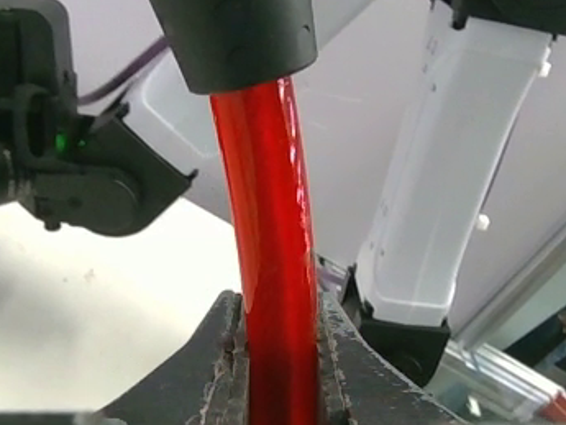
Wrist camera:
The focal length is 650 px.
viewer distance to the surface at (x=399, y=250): 0.395 m
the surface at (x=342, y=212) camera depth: 0.759 m
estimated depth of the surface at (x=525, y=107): 0.695 m
